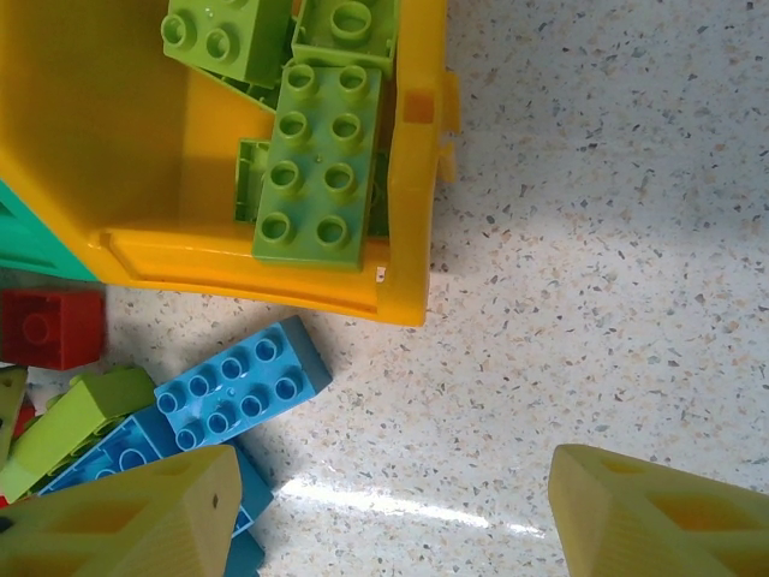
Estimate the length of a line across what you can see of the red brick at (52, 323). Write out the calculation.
True span ≈ 3.4 cm
Edges: (52, 290), (52, 368)
Span in pixels = 368 - 290 = 78 px
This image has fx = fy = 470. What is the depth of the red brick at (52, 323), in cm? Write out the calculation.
Depth = focal length × true span / span in pixels = 470 × 3.4 / 78 = 20.5 cm
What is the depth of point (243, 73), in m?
0.145
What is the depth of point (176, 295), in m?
0.204
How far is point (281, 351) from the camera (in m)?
0.176
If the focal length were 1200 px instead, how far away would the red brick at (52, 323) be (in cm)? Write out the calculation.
Depth = focal length × true span / span in pixels = 1200 × 3.4 / 78 = 52.3 cm
